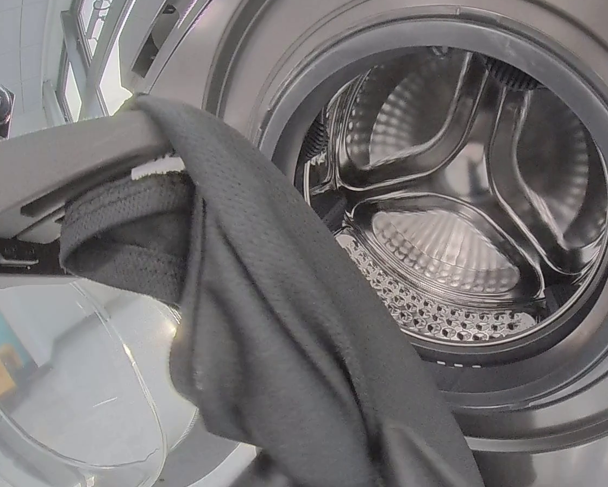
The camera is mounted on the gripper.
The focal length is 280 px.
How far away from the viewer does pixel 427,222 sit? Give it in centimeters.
48.0 centimeters

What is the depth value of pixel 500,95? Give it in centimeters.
32.0 centimeters

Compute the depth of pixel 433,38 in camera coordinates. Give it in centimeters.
12.4 centimeters

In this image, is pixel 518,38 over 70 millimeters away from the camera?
Yes

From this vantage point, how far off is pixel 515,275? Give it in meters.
0.409 meters

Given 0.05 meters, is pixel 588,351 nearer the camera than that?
No

